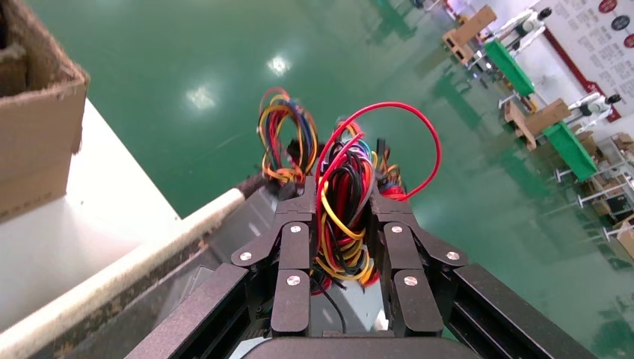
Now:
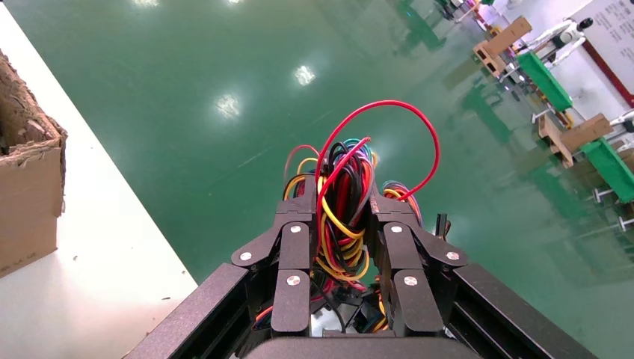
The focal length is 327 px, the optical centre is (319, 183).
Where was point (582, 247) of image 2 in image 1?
[545, 224]
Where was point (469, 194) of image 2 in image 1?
[440, 174]
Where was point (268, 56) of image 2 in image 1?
[243, 43]
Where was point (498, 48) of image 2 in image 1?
[466, 36]
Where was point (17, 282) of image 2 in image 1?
[35, 220]
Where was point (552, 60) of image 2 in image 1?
[516, 48]
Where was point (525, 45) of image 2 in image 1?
[491, 33]
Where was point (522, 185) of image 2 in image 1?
[490, 166]
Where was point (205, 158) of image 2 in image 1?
[186, 140]
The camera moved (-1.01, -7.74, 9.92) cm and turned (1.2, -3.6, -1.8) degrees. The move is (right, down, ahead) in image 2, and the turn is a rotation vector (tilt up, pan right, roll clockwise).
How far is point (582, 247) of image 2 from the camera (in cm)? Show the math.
Same point in image 1: (545, 224)
Lens distortion: small
Corrected for the turn = (545, 224) rotated by (-1.2, 3.6, 1.8) degrees = (576, 241)
Shift in x = 576 - 582 = -6 px, too small to triangulate
Depth ~ 412.0 cm
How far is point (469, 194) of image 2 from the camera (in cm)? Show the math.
Same point in image 1: (440, 174)
Lens distortion: small
Corrected for the turn = (440, 174) rotated by (-1.2, 3.6, 1.8) degrees = (464, 185)
Shift in y = 185 - 194 = -9 px, too small to triangulate
Depth ~ 297.1 cm
